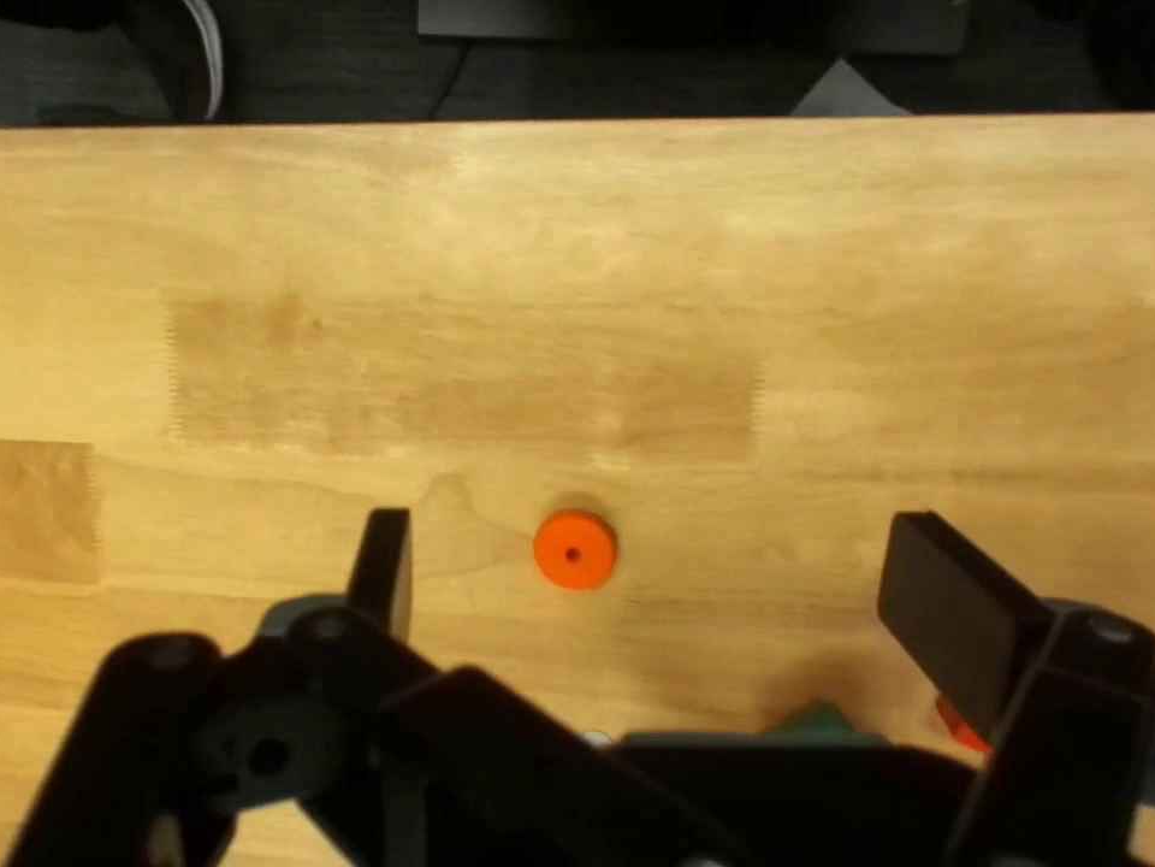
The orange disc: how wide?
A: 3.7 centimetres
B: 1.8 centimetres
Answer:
A: 3.7 centimetres
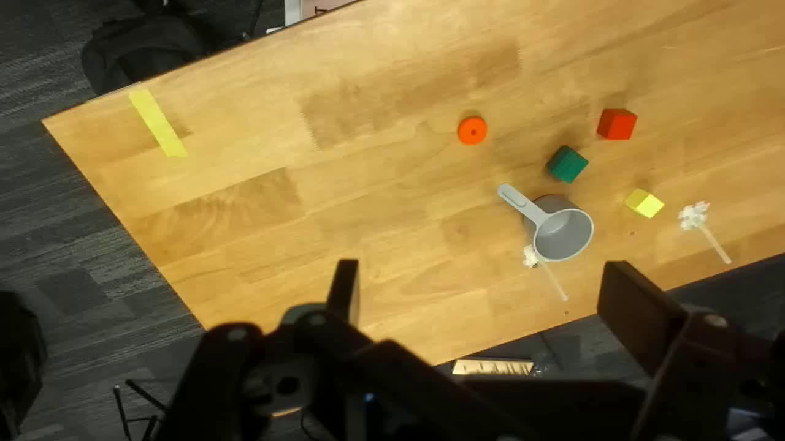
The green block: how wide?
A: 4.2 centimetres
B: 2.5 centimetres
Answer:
A: 4.2 centimetres
